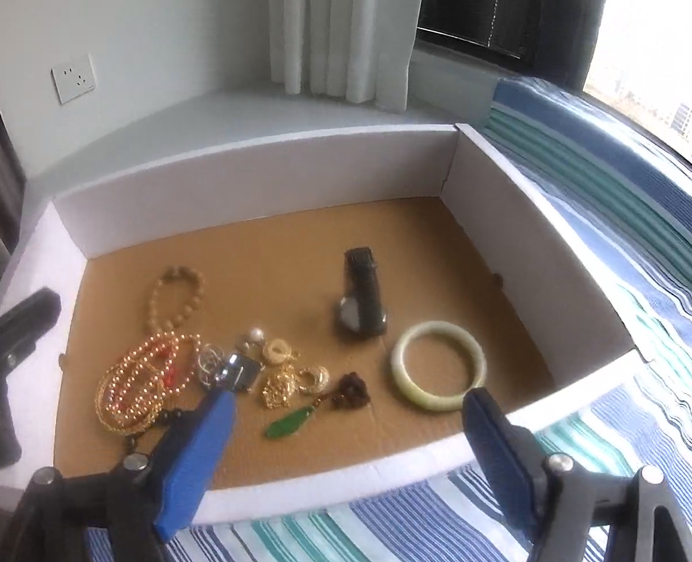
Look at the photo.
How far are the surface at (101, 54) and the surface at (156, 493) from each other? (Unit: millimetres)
809
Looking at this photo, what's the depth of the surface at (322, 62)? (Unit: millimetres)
569
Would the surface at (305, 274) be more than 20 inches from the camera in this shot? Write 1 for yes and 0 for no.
0
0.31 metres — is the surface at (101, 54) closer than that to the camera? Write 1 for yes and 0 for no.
0
